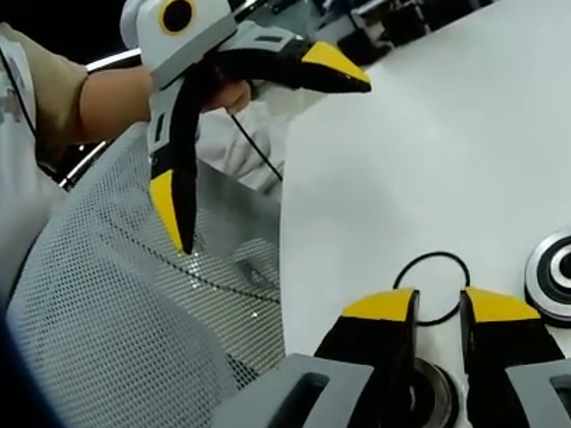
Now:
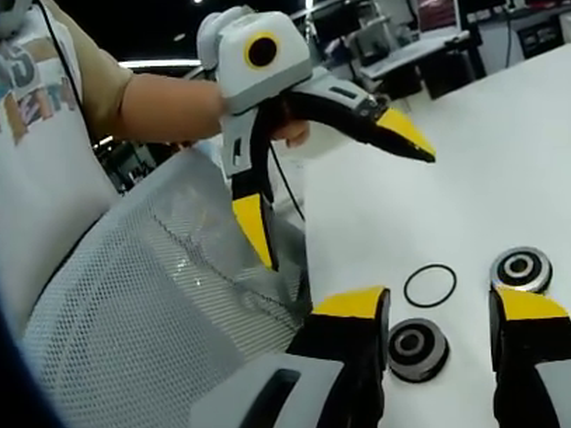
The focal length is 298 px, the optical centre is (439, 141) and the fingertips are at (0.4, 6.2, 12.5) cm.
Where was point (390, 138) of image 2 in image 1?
[321, 73]
